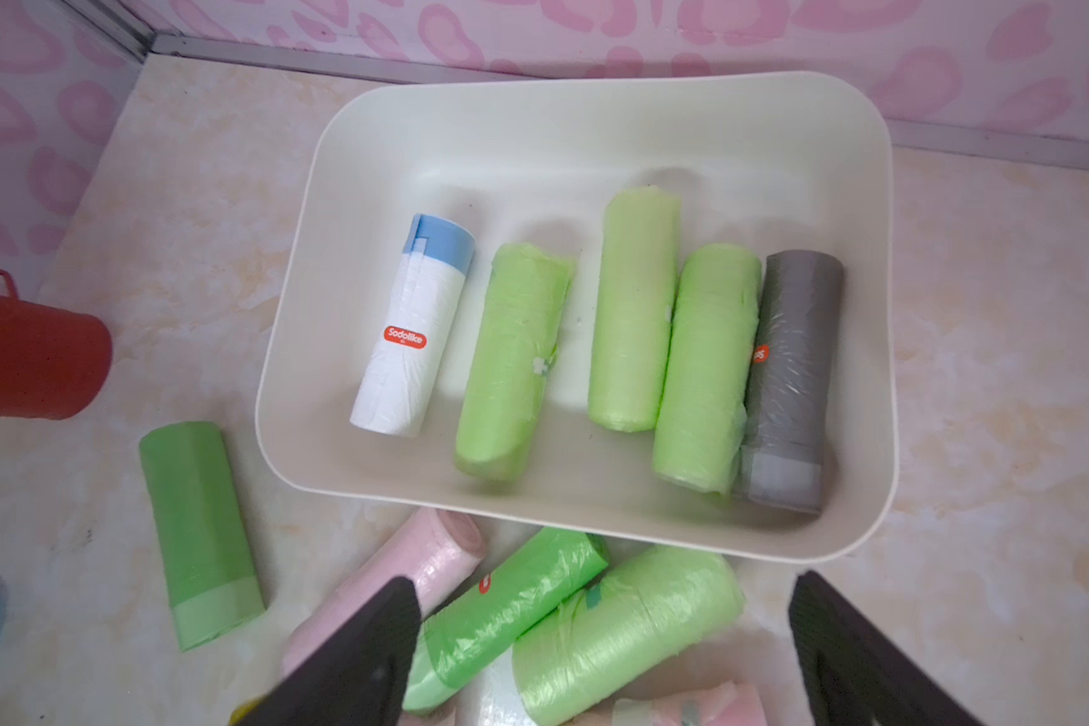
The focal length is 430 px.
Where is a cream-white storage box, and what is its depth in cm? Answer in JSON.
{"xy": [303, 306], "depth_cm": 28.9}
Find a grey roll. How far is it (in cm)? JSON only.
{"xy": [792, 370], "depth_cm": 25.1}
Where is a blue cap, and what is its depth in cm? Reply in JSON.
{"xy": [443, 241], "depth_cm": 30.0}
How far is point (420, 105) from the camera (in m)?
0.297
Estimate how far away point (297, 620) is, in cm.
31.3
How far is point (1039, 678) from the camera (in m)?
0.242
